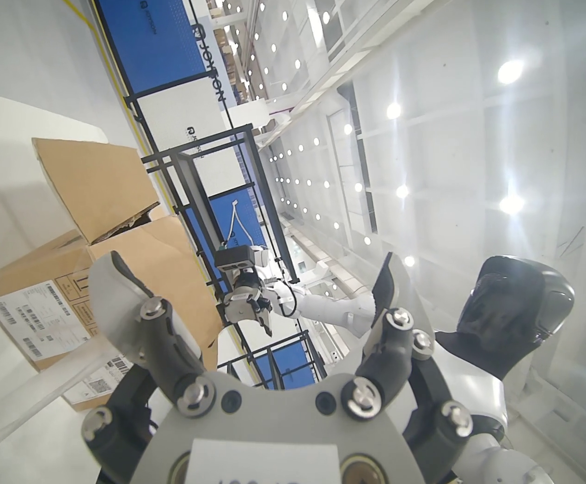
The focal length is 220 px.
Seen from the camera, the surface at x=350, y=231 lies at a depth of 6.43 m.
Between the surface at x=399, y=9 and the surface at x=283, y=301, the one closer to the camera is the surface at x=283, y=301.
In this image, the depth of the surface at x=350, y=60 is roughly 4.13 m.
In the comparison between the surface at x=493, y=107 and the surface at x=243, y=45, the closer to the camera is the surface at x=493, y=107.
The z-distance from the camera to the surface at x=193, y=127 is 2.78 m.
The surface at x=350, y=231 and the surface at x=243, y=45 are 5.76 m apart.
